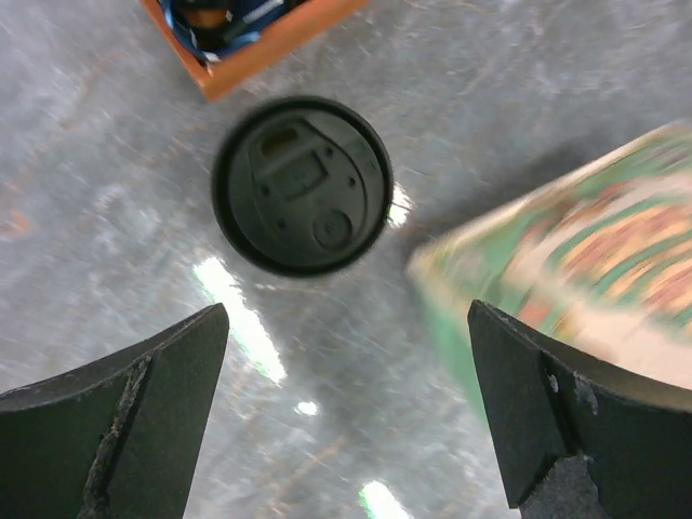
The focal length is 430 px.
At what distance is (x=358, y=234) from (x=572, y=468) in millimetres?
139

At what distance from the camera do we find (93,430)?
73 mm

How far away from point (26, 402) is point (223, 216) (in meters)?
0.14

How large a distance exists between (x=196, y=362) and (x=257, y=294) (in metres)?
0.18

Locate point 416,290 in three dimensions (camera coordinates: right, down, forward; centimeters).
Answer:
(4.9, 2.2, 32.5)

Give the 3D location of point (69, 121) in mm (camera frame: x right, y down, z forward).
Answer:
(-175, -86, 259)

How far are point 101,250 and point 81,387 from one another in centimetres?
23.0

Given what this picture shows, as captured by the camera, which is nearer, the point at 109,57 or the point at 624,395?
the point at 624,395

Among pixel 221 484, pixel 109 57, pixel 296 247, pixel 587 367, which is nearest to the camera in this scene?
pixel 587 367

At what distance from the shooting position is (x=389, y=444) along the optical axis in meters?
0.34

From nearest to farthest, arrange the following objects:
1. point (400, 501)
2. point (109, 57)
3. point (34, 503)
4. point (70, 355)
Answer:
1. point (34, 503)
2. point (109, 57)
3. point (70, 355)
4. point (400, 501)

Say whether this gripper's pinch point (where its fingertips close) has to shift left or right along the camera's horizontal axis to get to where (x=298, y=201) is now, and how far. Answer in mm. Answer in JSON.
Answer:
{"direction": "left", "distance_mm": 23}

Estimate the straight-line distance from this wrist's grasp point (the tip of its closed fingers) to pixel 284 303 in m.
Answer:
0.16

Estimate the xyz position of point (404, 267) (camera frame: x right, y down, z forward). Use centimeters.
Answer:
(4.0, 0.5, 32.1)

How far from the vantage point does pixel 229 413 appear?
31.1 centimetres

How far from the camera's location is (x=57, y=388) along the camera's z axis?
0.08 metres

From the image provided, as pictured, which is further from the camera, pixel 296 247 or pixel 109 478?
pixel 296 247

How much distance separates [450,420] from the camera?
35.1 cm

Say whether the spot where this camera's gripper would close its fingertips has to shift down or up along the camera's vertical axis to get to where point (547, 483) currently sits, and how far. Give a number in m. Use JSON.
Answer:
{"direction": "down", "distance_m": 0.030}

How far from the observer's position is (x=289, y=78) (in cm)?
28.2

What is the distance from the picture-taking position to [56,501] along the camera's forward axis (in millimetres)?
67

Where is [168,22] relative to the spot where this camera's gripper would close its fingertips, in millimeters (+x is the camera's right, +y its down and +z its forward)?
(-85, -131, 47)

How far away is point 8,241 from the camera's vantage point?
0.26 m

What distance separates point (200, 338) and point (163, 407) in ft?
0.09

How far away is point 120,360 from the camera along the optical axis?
0.310ft

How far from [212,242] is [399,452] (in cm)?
22.4
